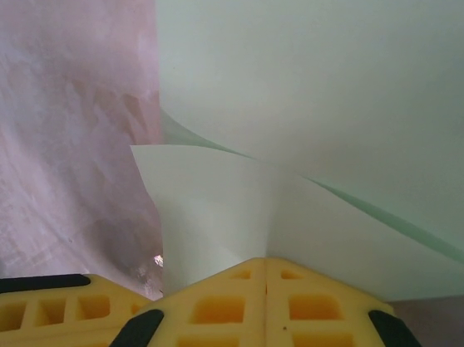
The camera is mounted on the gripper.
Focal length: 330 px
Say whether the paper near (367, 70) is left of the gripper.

No

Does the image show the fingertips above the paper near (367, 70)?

No

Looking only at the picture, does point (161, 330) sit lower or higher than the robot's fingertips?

Lower

